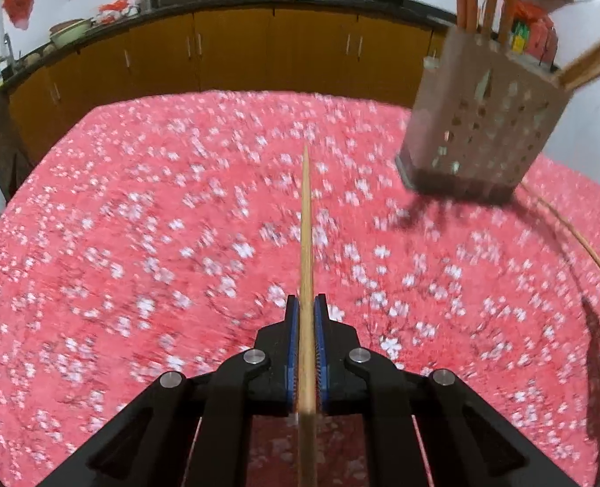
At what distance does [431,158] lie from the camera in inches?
7.70

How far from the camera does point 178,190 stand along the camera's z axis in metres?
0.20

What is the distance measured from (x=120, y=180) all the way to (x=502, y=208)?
37.8 cm

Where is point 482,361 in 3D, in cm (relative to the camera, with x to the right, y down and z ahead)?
(11.5, 7.6, 13.1)

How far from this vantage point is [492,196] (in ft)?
0.72

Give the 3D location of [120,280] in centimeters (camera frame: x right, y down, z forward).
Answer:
(-12.0, 2.6, 15.2)

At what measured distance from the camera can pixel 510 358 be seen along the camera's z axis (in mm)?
130

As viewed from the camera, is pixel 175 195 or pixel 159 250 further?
pixel 175 195

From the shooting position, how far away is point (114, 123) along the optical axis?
28.1 centimetres

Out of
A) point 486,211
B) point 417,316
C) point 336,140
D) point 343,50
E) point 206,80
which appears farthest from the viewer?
point 206,80

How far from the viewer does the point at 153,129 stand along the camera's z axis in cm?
26.7

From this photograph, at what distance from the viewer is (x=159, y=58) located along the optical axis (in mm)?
999

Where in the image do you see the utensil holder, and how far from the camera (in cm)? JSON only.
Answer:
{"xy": [479, 125], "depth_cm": 16.2}

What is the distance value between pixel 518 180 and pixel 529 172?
5.79 inches

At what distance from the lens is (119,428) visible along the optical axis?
0.141ft

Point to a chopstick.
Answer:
(306, 231)

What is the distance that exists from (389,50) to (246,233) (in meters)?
1.32

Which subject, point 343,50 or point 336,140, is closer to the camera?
point 336,140

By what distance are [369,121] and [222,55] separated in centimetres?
115.3
